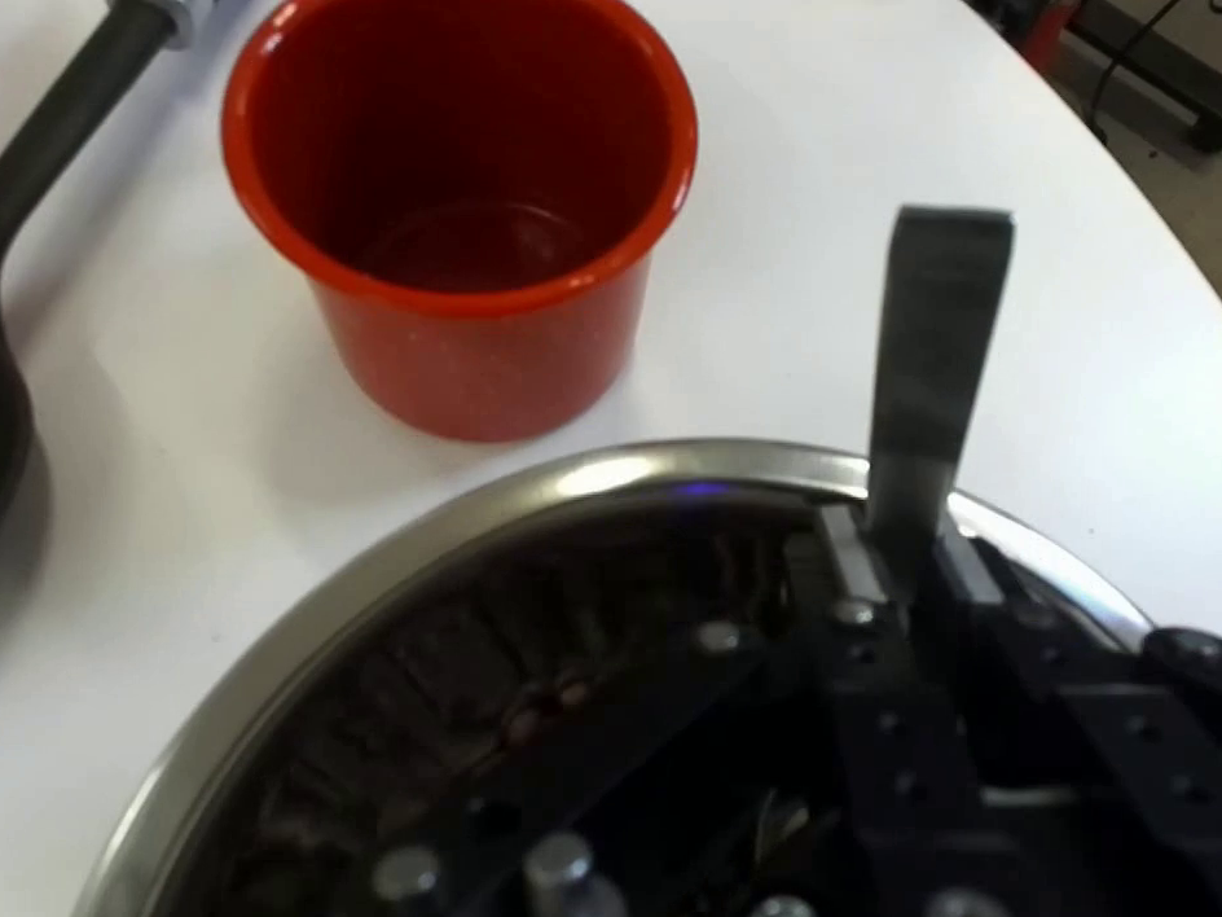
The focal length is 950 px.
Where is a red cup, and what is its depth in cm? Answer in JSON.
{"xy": [464, 131], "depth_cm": 24.2}
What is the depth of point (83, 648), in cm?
22.1
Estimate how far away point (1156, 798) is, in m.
0.09
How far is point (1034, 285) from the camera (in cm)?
29.3
